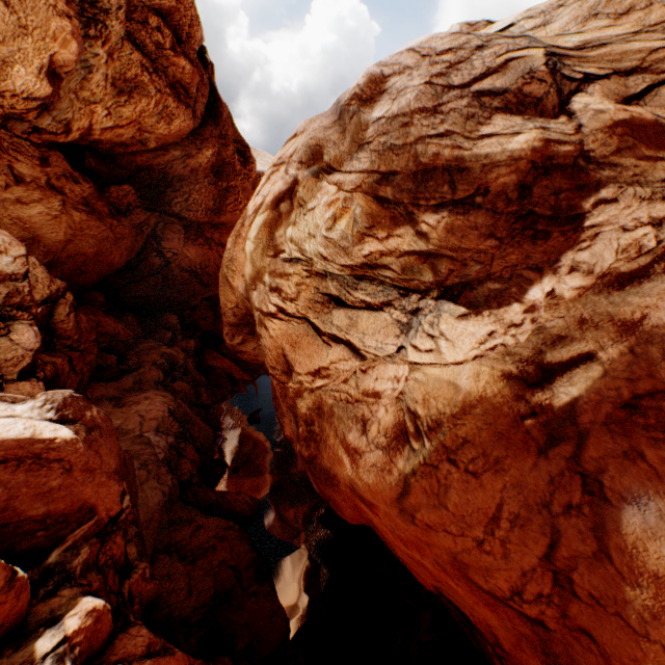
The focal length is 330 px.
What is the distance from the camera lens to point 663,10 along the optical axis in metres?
12.3

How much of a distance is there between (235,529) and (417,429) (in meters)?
14.7

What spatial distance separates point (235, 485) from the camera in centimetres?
2820

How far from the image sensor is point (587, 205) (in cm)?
914

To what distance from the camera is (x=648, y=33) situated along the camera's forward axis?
11852 millimetres

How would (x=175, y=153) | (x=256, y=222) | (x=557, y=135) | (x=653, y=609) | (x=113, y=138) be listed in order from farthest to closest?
(x=175, y=153)
(x=113, y=138)
(x=256, y=222)
(x=557, y=135)
(x=653, y=609)

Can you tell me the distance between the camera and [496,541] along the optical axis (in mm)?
8312

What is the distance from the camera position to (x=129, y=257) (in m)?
30.8

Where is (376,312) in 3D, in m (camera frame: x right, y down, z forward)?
(1.51, -0.69, 11.38)

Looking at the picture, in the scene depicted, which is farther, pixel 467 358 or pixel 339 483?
pixel 339 483

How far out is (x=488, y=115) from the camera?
1123 centimetres

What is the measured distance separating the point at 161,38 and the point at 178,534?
1128 inches

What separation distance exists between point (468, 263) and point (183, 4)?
24.6 metres

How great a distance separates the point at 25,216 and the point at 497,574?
105ft

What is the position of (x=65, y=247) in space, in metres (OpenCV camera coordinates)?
(-20.38, -6.47, 25.42)

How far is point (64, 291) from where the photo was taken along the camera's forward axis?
74.0ft

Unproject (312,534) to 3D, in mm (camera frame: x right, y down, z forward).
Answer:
(-1558, 15537, 25562)

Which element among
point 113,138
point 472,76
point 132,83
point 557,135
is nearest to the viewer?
point 557,135

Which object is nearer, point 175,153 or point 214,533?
point 214,533

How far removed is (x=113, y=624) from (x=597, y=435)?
12.9 m

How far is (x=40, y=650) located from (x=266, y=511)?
21.0 meters

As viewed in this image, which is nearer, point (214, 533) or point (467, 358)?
point (467, 358)

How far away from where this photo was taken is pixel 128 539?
12492mm
